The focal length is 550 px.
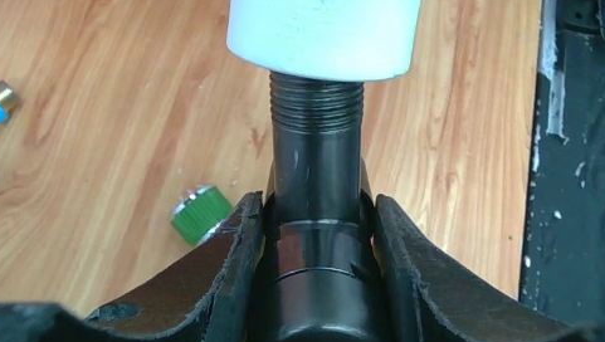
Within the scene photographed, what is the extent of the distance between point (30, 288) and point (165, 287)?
32.3 cm

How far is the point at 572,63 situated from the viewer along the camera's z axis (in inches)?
17.10

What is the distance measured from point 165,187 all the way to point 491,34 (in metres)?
0.290

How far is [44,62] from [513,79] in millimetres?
370

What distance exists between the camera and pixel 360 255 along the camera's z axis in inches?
4.31

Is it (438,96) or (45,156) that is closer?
(45,156)

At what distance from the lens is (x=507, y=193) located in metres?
0.397

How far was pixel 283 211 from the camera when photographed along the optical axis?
11.9 cm

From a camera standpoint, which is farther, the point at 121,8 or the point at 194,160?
the point at 121,8

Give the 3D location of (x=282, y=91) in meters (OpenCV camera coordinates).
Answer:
(-0.004, -0.016, 0.109)

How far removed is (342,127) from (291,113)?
11mm

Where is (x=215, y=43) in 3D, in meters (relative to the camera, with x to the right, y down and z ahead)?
(-0.069, -0.102, 0.433)

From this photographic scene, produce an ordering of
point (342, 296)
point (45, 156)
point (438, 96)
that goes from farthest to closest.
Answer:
point (438, 96) > point (45, 156) > point (342, 296)

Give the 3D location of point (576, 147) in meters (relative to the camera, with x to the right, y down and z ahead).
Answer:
(0.211, -0.018, 0.408)

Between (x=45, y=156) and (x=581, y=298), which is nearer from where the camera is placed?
(x=581, y=298)

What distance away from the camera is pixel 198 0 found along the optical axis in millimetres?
446

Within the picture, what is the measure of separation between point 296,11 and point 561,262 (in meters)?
0.351

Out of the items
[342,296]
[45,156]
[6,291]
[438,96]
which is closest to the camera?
[342,296]

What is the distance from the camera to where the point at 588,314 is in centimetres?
36.4

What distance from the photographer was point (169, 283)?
89 mm

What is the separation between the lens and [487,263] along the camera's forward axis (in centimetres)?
37.8

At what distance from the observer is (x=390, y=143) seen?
40.7 cm

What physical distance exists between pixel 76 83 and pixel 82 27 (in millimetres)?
51
